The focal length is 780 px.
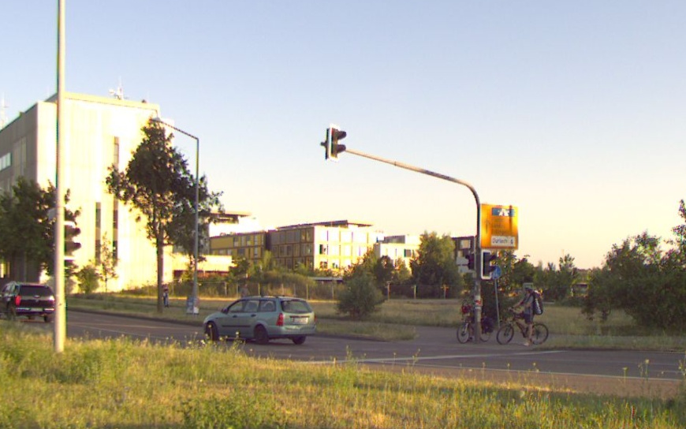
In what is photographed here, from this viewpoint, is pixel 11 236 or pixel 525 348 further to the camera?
pixel 11 236

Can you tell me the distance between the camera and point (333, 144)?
22.4 metres

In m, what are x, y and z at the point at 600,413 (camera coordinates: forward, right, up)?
(8.07, 2.72, -2.02)

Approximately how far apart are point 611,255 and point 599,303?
2.16m

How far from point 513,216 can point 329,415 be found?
2035 centimetres

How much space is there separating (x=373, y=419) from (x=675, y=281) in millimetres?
26147

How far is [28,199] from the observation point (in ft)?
228

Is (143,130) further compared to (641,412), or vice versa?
(143,130)

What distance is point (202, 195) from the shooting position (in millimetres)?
46151

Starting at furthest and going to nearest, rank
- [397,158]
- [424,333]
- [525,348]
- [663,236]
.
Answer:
[663,236], [424,333], [397,158], [525,348]

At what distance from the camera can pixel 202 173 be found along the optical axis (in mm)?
46220

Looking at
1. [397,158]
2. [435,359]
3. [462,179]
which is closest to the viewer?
[435,359]

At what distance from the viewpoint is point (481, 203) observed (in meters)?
26.2

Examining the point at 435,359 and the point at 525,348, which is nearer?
the point at 435,359

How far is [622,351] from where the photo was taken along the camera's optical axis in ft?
70.8

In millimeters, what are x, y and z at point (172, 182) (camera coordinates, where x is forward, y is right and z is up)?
(45631, -9767, 1710)

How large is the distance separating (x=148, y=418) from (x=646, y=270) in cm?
2783

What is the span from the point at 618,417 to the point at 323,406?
124 inches

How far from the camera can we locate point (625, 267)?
3236 centimetres

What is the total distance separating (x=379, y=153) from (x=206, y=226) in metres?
28.4

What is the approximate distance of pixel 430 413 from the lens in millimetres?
7895

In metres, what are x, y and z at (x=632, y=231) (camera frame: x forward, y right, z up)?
(31.87, 11.85, -0.68)

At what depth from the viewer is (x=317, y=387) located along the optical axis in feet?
33.4
